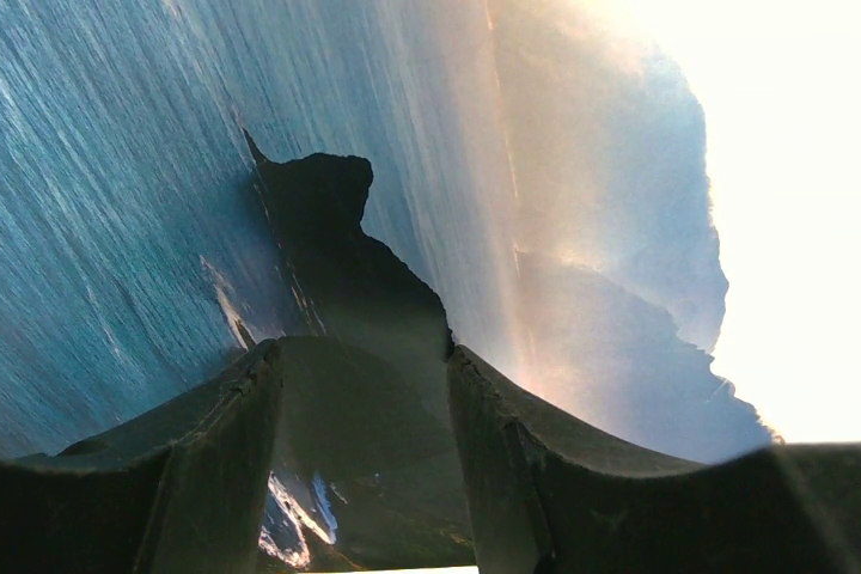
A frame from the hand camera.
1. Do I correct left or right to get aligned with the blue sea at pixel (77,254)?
Left.
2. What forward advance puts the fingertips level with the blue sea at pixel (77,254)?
~23 mm.
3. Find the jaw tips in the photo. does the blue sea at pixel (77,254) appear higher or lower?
Higher.
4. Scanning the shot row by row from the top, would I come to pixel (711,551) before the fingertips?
No.
